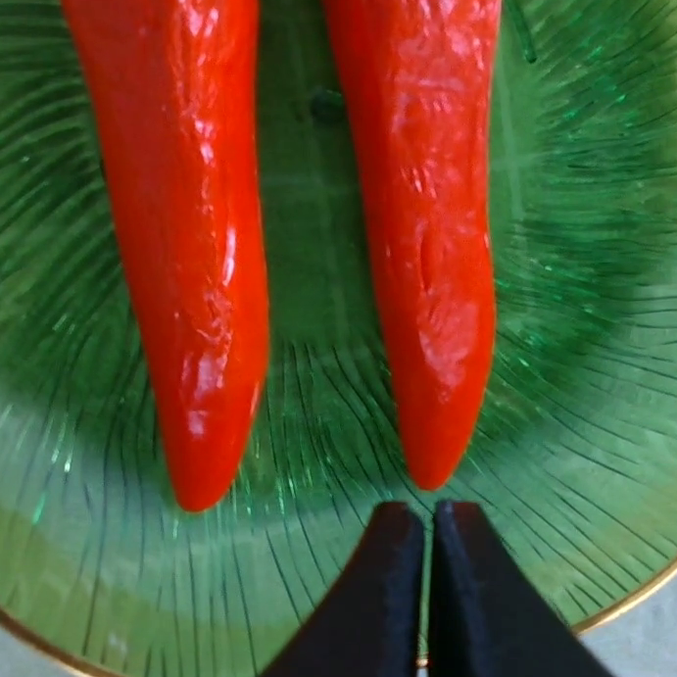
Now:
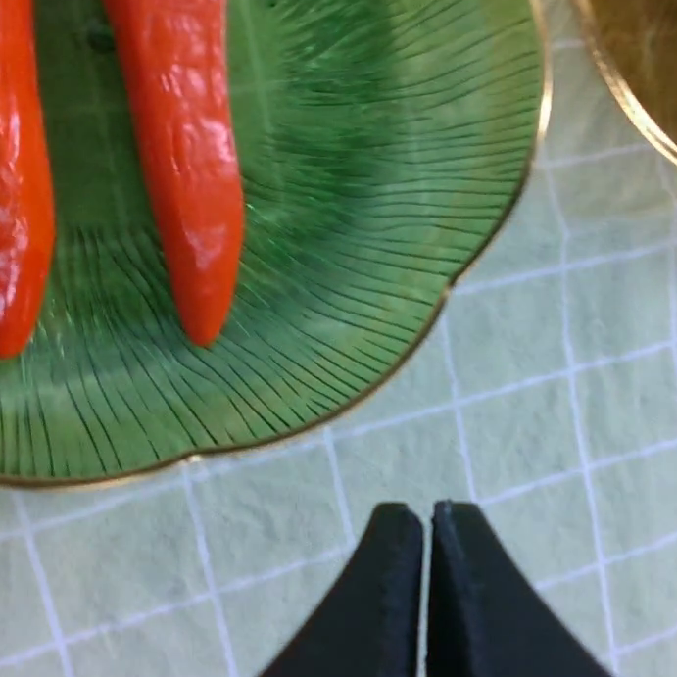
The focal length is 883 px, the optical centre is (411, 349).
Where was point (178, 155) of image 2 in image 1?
[426, 267]
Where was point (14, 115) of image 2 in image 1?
[230, 224]
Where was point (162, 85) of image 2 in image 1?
[413, 183]
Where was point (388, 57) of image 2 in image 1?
[668, 123]
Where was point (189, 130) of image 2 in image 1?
[441, 238]
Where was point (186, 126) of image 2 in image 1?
[438, 233]
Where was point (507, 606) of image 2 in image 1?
on the gripper
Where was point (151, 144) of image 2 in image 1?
[390, 251]
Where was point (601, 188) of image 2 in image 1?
out of view
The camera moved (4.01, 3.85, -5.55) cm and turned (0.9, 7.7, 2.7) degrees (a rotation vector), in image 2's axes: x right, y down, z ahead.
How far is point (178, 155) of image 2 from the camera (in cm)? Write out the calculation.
Match in image 1: (426, 267)
Lens distortion: small
Without the rotation = (426, 267) rotated by (-0.9, -7.7, -2.7) degrees = (303, 283)
Disparity in y = 283 - 155 = 128 px
Pixels from centre = 283 - 349 = -66 px
Depth = (focal length · move down - pixels from centre · move ahead) / disparity = (883 · 3.85 - (-66) · (-5.55)) / 128 = (3399.55 - 366.3) / 128 = 3033.25 / 128 = 23.7 cm
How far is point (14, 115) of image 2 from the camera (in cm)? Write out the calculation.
Match in image 1: (230, 224)
Lens distortion: small
Without the rotation = (230, 224) rotated by (-0.9, -7.7, -2.7) degrees = (97, 245)
Disparity in y = 245 - 115 = 130 px
Pixels from centre = 245 - 349 = -104 px
Depth = (focal length · move down - pixels from centre · move ahead) / disparity = (883 · 3.85 - (-104) · (-5.55)) / 130 = (3399.55 - 577.2) / 130 = 2822.35 / 130 = 21.7 cm
